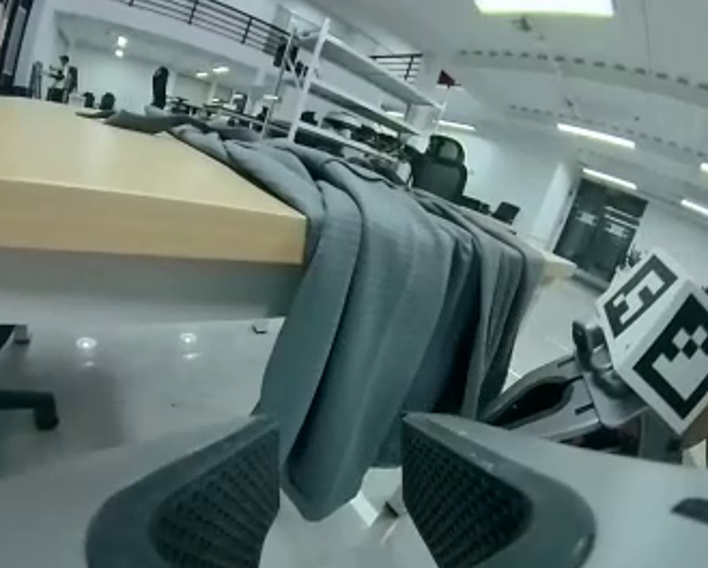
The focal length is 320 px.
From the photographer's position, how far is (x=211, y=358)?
1138 millimetres

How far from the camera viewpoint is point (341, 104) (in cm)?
331.9

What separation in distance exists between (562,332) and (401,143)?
2750 mm

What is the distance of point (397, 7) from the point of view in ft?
10.301

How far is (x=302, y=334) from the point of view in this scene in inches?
6.32

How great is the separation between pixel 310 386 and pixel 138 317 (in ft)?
0.301

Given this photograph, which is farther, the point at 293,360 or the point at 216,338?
the point at 216,338

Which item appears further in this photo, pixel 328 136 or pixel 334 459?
pixel 328 136

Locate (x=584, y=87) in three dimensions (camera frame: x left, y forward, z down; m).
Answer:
(-3.055, 3.342, -2.519)

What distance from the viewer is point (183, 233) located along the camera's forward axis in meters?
0.121

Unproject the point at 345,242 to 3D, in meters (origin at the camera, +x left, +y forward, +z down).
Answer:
(0.004, 0.156, -0.020)

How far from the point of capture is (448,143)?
1836 mm

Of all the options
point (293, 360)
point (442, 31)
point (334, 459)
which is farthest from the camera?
point (442, 31)

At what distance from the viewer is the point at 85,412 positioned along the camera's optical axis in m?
0.705

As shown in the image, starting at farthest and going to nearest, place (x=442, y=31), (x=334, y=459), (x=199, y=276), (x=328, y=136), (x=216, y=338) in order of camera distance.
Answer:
(x=442, y=31) > (x=328, y=136) > (x=216, y=338) > (x=334, y=459) > (x=199, y=276)

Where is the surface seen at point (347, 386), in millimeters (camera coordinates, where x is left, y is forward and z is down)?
(3, 183, 59)

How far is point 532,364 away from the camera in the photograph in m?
2.115

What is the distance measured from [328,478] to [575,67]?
467.5 cm

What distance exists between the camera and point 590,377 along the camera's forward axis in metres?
0.189

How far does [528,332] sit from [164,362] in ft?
8.956

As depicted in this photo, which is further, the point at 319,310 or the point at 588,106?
the point at 588,106

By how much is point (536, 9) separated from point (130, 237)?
317.4 centimetres

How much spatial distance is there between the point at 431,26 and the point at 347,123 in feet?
6.695
